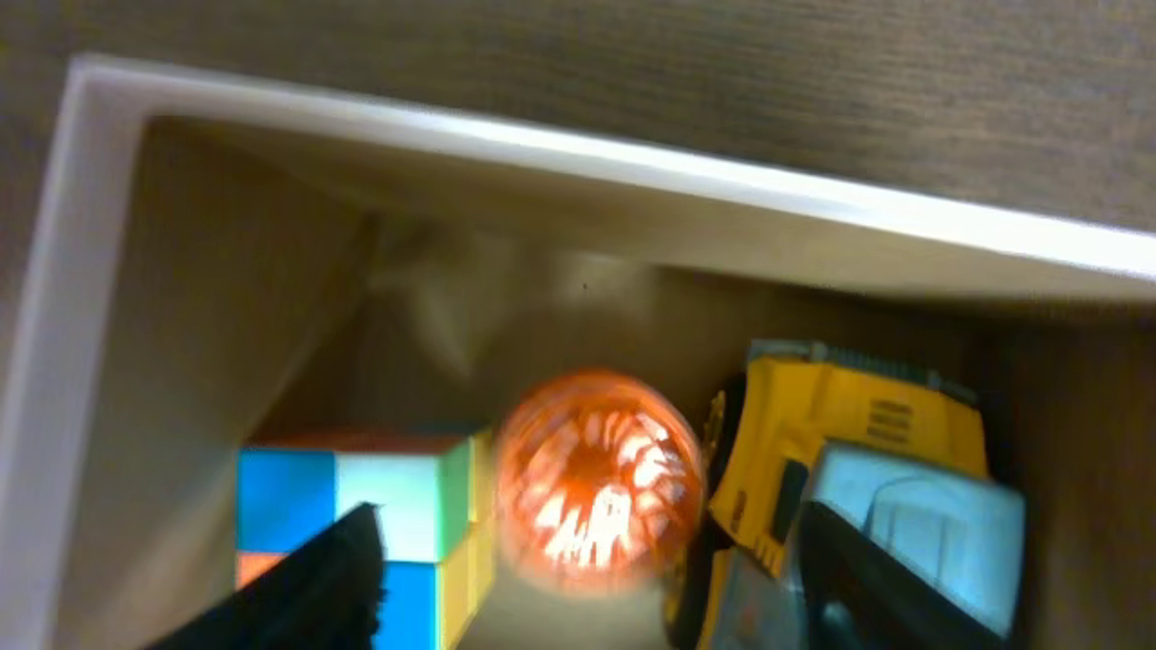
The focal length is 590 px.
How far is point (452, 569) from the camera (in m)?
0.142
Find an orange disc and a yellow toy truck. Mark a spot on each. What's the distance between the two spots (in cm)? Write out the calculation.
Orange disc: pixel (600, 461), depth ≈ 14.8 cm
Yellow toy truck: pixel (820, 398), depth ≈ 13.0 cm
Offset across the image ≈ 5.1 cm
Depth offset = 14.8 - 13.0 = 1.8 cm
Total distance = √(offset across the image² + depth offset²) = √(5.1² + 1.8²) = 5.4 cm
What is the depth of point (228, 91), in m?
0.088
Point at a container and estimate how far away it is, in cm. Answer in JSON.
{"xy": [331, 260], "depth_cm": 16.9}
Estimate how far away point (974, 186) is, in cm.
17.2
